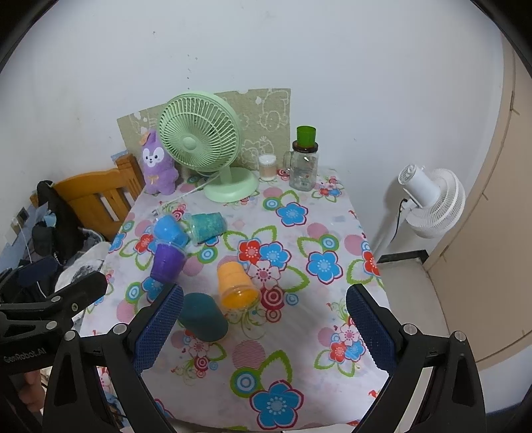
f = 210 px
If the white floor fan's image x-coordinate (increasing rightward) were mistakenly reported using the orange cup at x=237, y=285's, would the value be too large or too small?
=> too small
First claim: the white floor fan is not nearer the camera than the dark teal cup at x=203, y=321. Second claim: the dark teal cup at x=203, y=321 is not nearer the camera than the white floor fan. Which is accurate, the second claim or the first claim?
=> the first claim
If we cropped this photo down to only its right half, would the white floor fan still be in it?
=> yes
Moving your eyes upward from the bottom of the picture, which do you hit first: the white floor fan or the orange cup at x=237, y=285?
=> the orange cup
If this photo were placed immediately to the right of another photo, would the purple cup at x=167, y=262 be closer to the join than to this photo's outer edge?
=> yes
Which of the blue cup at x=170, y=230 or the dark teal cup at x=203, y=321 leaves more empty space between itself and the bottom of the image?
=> the blue cup
